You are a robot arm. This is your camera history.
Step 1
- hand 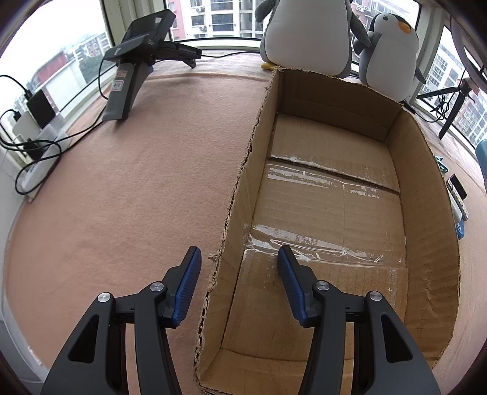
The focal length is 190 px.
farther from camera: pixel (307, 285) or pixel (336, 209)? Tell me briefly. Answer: The more distant is pixel (336, 209).
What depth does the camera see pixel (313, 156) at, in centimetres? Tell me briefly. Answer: Close to 16.8cm.
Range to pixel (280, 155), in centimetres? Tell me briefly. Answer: Depth: 16.8cm.
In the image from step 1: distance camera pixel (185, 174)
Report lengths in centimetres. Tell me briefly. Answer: Looks like 16.5cm.
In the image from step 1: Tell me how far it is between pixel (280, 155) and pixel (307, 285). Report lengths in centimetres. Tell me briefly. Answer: About 12.1cm apart.
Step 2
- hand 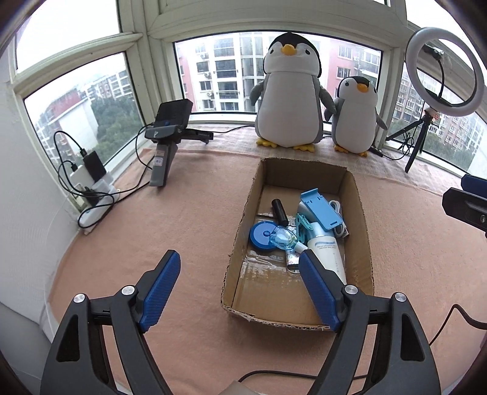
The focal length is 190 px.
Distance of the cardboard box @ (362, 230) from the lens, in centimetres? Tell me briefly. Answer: 21.5cm.
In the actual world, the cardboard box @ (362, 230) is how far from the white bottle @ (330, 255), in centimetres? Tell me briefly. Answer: Close to 5.8cm.
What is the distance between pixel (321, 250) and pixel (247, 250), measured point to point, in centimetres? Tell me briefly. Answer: 10.4cm or so.
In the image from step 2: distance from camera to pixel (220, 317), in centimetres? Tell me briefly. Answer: Roughly 20.7cm.
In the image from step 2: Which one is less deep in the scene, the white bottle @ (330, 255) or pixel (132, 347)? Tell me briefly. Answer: The nearer one is pixel (132, 347).
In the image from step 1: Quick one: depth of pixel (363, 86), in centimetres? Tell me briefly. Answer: About 13.9cm from the camera.
